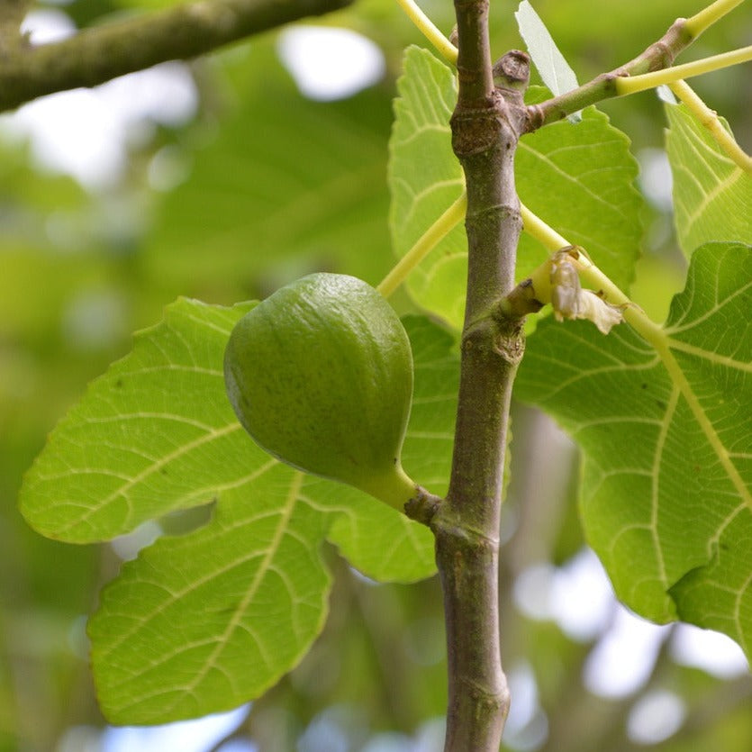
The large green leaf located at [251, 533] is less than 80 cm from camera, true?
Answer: yes
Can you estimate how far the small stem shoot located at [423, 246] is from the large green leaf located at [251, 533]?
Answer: approximately 8.8 cm
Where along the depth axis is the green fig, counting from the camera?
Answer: approximately 33.2 cm
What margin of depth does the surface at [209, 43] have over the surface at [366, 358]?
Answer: approximately 9.4 cm
